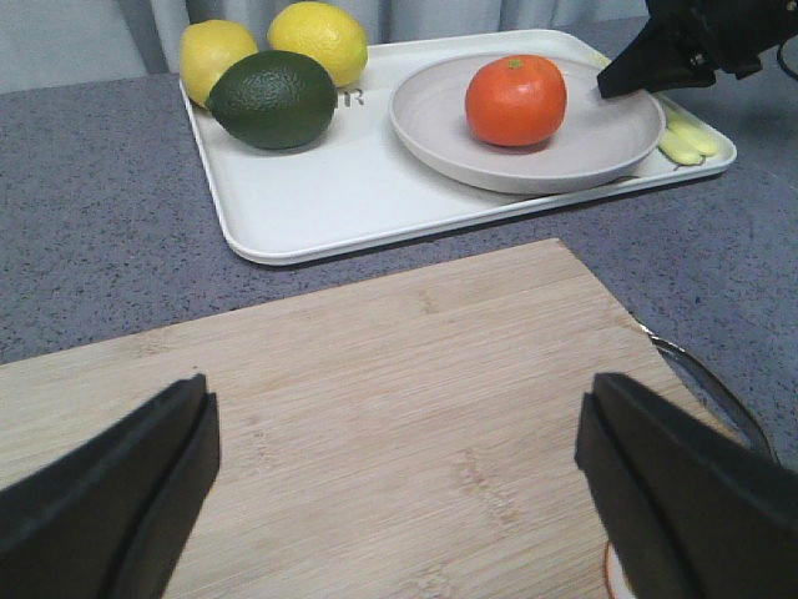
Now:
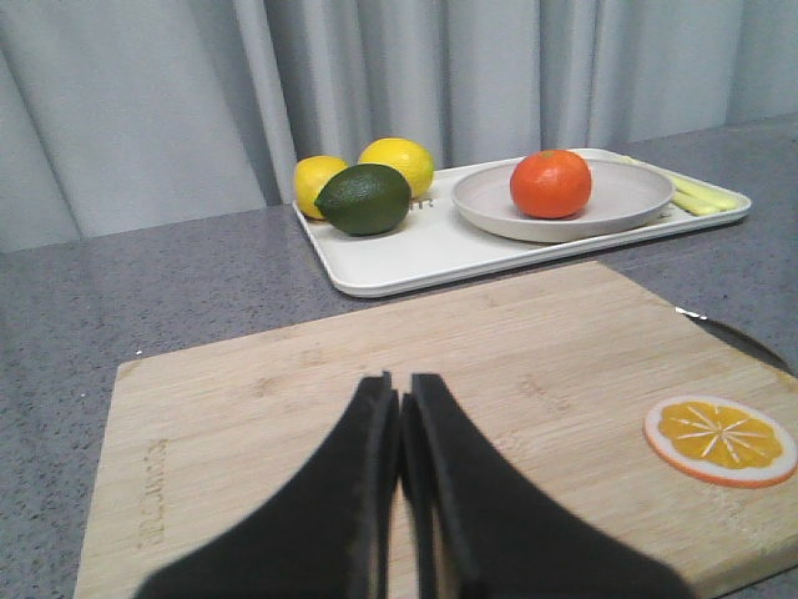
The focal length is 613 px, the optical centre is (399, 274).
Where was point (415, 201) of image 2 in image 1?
[341, 93]
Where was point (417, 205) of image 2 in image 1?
[342, 99]
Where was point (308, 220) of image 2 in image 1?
[198, 113]
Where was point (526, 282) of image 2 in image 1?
[473, 271]
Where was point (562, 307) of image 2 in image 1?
[515, 322]
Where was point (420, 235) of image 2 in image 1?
[346, 157]
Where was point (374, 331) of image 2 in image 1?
[274, 348]
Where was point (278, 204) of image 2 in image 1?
[162, 71]
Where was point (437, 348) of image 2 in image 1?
[354, 389]
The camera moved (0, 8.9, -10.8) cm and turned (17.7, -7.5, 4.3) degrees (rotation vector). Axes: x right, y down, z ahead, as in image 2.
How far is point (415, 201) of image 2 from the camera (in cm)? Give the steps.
In image 1: (341, 93)
Lens distortion: small
Without the rotation = (341, 93) rotated by (-17.7, 7.5, -4.3) degrees = (417, 289)
Shift in y = 289 - 201 = 88 px
Pixels from centre = 289 - 274 = 15 px
Depth = (focal length * move down - pixels from centre * move ahead) / shift = (613 * 8.9 - 15 * (-10.8)) / 88 = (5455.7 - (-162)) / 88 = 5617.7 / 88 = 63.8 cm
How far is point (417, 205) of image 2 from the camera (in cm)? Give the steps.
In image 1: (342, 99)
Lens distortion: small
Without the rotation = (342, 99) rotated by (-17.7, 7.5, -4.3) degrees = (418, 295)
Shift in y = 295 - 205 = 90 px
Pixels from centre = 295 - 274 = 21 px
Depth = (focal length * move down - pixels from centre * move ahead) / shift = (613 * 8.9 - 21 * (-10.8)) / 90 = (5455.7 - (-226.8)) / 90 = 5682.5 / 90 = 63.1 cm
